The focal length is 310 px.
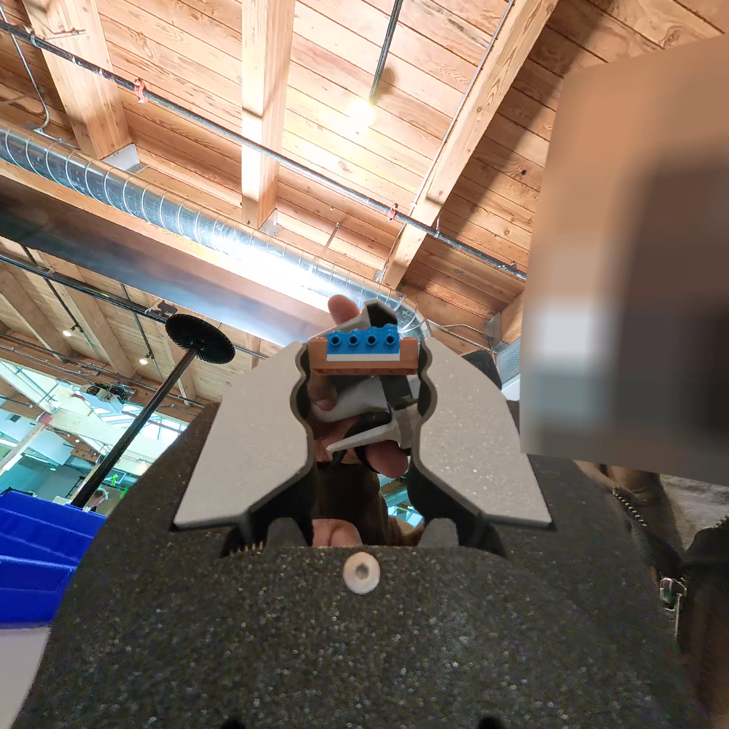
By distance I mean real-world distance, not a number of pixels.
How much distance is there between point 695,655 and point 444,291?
306.4cm

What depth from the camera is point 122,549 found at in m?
0.056

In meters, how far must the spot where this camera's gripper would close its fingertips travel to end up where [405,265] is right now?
2.464

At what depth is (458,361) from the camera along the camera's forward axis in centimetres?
11.0

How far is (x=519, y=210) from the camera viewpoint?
2302 mm

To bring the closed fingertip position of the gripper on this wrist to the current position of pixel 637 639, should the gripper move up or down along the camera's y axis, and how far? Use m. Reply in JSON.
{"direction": "down", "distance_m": 0.051}

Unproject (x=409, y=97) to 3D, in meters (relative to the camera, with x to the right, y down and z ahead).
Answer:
(0.290, -1.709, 1.957)

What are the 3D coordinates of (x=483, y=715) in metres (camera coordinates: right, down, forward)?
(0.014, 0.042, 0.037)

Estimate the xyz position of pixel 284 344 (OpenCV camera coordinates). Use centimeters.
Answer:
(-66.7, -16.2, 254.0)

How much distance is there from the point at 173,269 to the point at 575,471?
3.039 metres

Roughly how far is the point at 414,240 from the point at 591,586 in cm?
245.7

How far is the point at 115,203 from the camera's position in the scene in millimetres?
2075

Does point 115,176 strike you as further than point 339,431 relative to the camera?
Yes

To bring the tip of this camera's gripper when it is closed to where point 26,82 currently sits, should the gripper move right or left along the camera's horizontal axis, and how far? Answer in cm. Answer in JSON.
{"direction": "left", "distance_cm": 263.8}

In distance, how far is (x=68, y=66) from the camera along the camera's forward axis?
1.934 m

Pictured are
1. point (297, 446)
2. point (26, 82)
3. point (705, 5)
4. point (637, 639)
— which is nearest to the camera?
point (637, 639)

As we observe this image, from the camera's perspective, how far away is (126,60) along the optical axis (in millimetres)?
2152

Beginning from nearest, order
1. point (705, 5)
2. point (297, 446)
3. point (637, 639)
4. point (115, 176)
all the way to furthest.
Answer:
point (637, 639) < point (297, 446) < point (705, 5) < point (115, 176)

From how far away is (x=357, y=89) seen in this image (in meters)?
1.990

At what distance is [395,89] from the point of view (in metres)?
1.943

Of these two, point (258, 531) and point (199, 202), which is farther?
point (199, 202)

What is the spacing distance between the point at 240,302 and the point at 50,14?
72.94 inches

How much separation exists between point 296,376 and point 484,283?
3.064 m

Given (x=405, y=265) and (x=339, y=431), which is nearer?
(x=339, y=431)

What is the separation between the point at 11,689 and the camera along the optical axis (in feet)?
0.649

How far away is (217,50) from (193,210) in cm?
102.3

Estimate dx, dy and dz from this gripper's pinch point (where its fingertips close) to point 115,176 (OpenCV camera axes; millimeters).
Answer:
(-1652, -1240, 1890)
